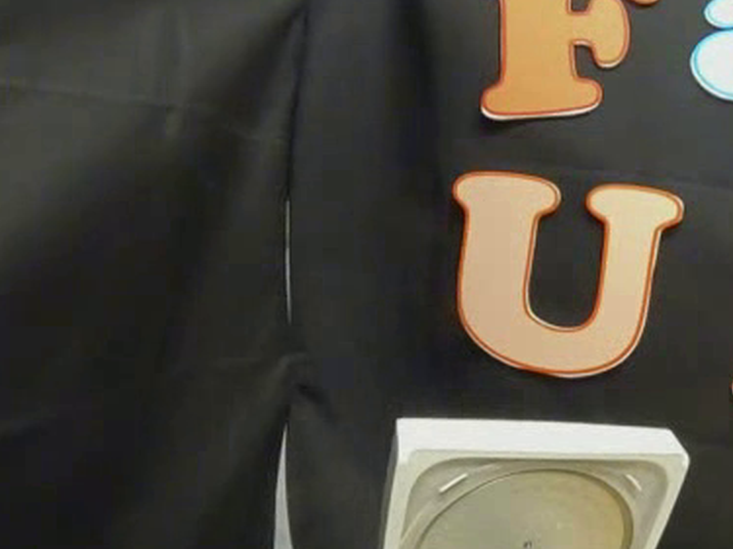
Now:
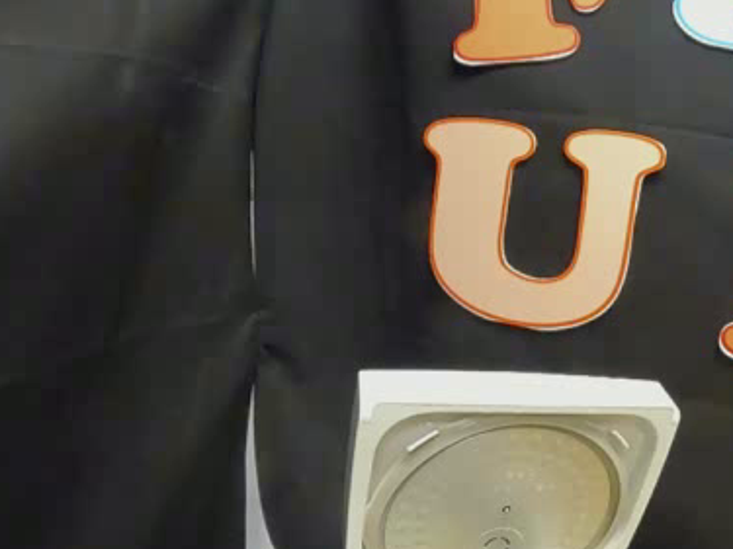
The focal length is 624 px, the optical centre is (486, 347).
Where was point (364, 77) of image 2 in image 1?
[395, 128]
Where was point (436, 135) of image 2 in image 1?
[465, 188]
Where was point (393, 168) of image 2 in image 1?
[424, 219]
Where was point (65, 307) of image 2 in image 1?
[110, 347]
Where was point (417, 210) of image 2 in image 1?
[446, 260]
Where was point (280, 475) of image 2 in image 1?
[311, 509]
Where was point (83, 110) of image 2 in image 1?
[127, 159]
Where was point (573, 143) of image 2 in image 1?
[595, 197]
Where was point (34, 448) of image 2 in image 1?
[78, 479]
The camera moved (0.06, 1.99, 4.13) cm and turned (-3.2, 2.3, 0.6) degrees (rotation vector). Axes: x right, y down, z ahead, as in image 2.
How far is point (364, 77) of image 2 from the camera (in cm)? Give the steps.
In image 1: (395, 128)
Lens distortion: too large to triangulate
Estimated depth ≈ 79.4 cm
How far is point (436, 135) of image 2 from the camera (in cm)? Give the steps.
In image 1: (465, 188)
Lens distortion: too large to triangulate
Estimated depth ≈ 75.0 cm
